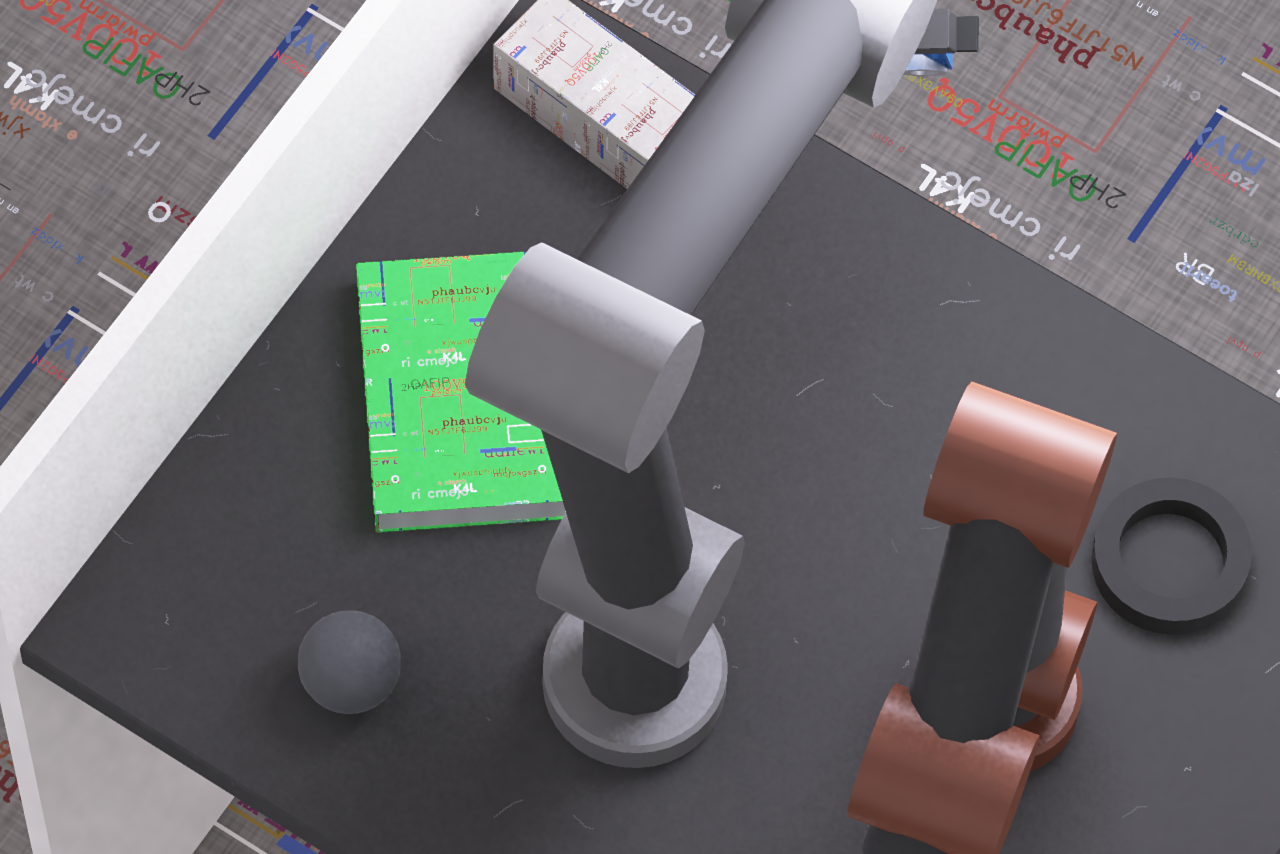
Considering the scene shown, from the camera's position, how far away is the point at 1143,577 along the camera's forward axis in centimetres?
384.6

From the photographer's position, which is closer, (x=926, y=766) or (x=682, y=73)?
(x=926, y=766)

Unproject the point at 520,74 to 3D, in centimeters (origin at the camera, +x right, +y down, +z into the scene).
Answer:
(-8.7, -25.5, 395.2)

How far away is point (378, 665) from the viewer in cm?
373.7

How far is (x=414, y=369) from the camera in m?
3.869

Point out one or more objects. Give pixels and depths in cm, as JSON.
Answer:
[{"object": "book", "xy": [430, 408], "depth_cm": 385.6}]

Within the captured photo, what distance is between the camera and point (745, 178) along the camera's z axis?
128.98 inches

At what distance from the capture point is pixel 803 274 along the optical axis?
394.4 cm

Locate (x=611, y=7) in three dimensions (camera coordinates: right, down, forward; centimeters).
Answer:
(-2.5, -37.3, 485.0)

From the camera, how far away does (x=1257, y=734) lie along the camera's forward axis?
379.5 centimetres

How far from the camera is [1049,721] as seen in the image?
147.96 inches

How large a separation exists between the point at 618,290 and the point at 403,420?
0.732 meters

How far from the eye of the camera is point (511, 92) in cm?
398.7

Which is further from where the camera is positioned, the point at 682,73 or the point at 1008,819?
the point at 682,73

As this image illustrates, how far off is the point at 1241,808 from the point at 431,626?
1.894 ft

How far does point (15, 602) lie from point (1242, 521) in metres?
0.860

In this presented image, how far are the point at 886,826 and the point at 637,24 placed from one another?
1702 mm
